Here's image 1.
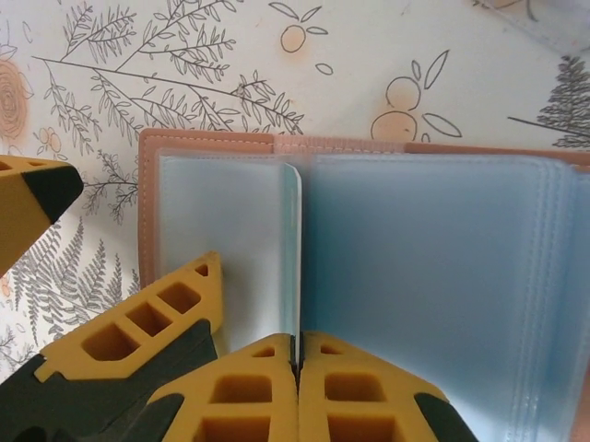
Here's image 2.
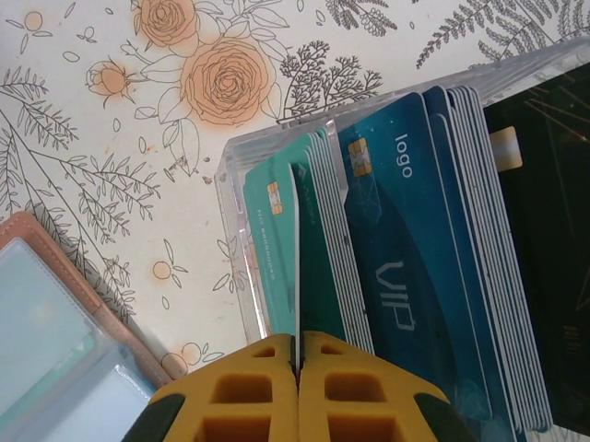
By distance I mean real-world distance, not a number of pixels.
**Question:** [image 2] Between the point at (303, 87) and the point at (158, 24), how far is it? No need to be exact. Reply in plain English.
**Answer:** I get 0.07 meters.

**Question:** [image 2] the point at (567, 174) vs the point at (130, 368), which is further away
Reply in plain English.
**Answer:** The point at (130, 368) is farther.

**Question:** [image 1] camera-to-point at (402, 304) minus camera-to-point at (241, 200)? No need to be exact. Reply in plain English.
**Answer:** Something like -0.02 meters.

